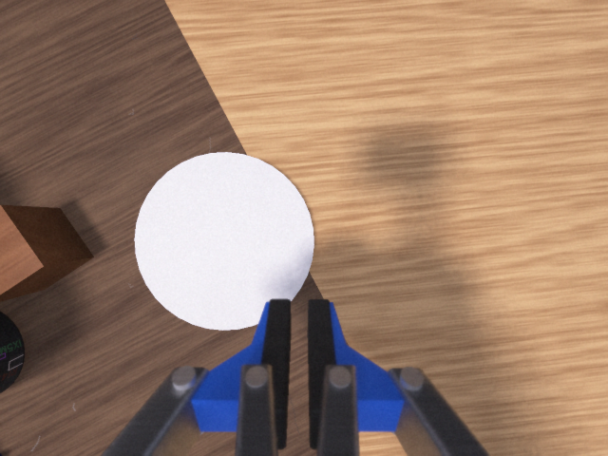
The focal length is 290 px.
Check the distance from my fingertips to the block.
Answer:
Close to 0.130 m.
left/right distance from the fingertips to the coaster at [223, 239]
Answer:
My estimate is 0.043 m to the left.
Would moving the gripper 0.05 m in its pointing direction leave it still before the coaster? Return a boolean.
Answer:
True
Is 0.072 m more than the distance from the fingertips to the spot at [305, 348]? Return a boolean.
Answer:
False
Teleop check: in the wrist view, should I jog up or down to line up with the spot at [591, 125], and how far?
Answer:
Go 0.035 m up.
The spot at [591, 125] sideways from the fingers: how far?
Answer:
Looks like 0.169 m to the right.
